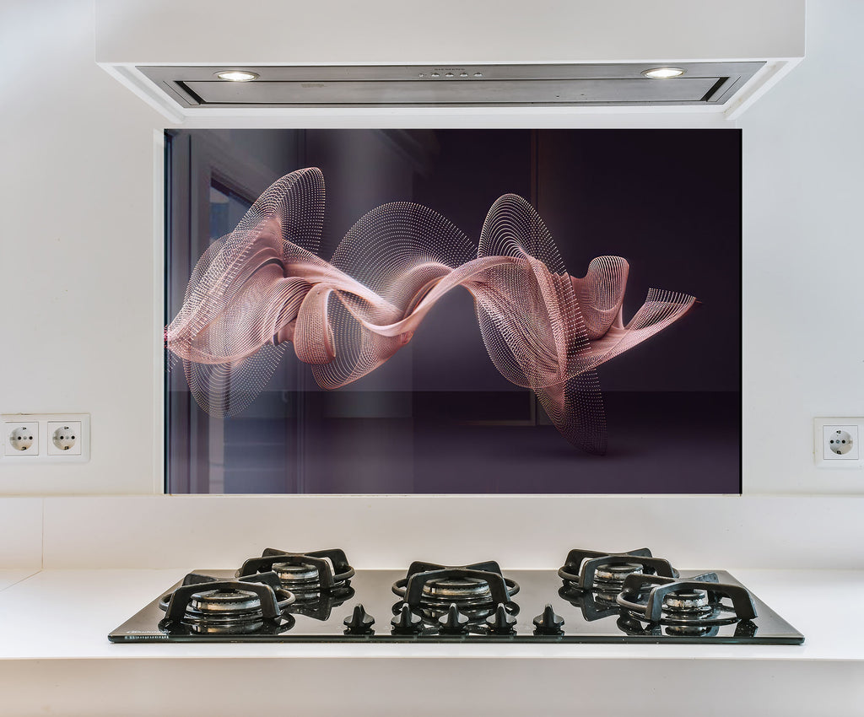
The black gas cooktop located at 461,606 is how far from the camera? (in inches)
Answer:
55.4 in
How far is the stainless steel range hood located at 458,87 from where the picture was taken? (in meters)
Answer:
1.460 m
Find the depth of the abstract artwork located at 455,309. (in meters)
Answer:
1.688 m
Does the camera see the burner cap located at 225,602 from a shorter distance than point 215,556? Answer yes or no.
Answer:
yes
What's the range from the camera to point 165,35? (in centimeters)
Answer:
135.2 cm
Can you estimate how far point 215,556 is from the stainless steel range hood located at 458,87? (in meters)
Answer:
0.825 m
